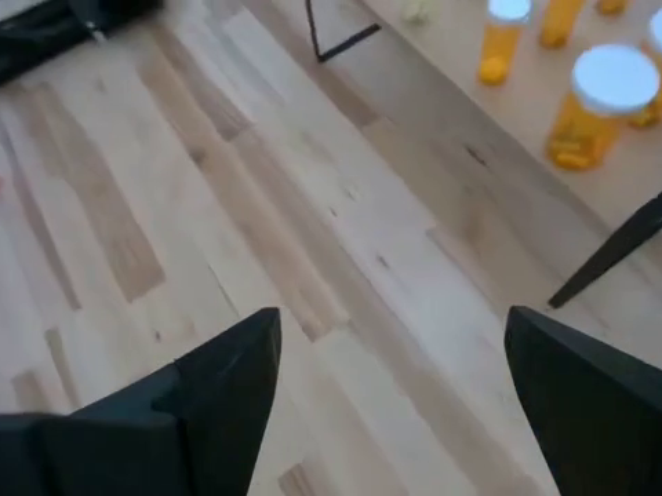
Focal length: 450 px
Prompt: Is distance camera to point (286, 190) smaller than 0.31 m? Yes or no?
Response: no

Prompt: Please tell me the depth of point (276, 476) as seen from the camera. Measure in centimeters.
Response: 38.0

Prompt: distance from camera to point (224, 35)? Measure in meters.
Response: 0.610

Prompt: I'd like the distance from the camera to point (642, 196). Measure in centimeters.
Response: 27.8

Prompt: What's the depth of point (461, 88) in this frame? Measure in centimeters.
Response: 33.4

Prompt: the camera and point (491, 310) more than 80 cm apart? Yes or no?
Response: no

